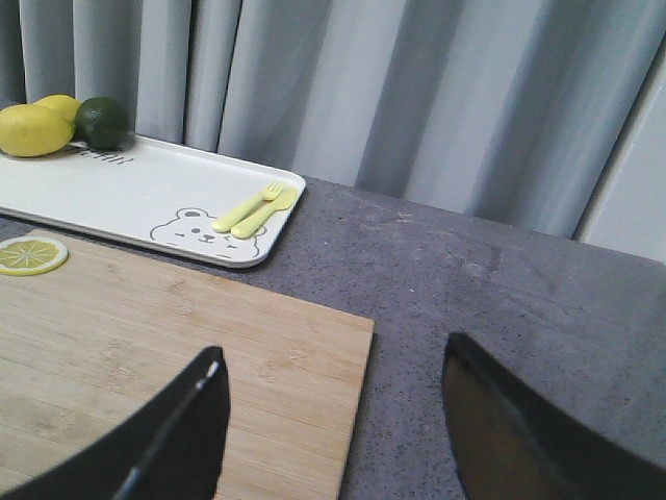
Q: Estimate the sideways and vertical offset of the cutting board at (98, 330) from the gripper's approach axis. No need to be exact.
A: Move the gripper 0.17 metres to the left and 0.12 metres down.
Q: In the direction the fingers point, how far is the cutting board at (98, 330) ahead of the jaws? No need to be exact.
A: The cutting board at (98, 330) is 0.23 metres ahead.
